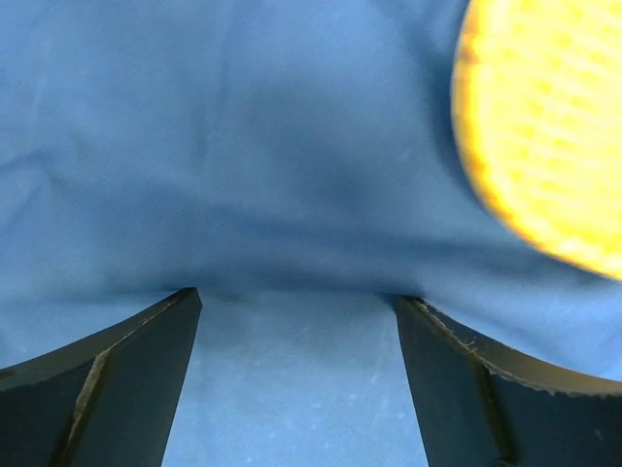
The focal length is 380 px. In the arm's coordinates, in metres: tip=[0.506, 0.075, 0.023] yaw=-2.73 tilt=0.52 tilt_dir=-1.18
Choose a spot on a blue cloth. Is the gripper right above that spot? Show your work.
Blue cloth: at (225, 146)
Spot straight below the gripper: (296, 299)
Gap right in the picture ≈ -0.024 m
Gap up in the picture ≈ 0.058 m
Picture right, in the arm's axes = (cos(yaw), sin(yaw)) = (cos(-2.73), sin(-2.73)) = (-0.916, -0.400)
Picture up, in the arm's axes = (-sin(yaw), cos(yaw)) = (0.400, -0.916)
Move = gap right × picture right + gap up × picture up = -0.024 × (-0.916, -0.400) + 0.058 × (0.400, -0.916) = (0.045, -0.044) m
Goal = tip + move = (0.506, 0.075) + (0.045, -0.044) = (0.551, 0.031) m
Distance to move = √(0.045² + (-0.044)²) = 0.063 m
Lined up (within 0.02 m)? 0.063 ≥ 0.02, so no
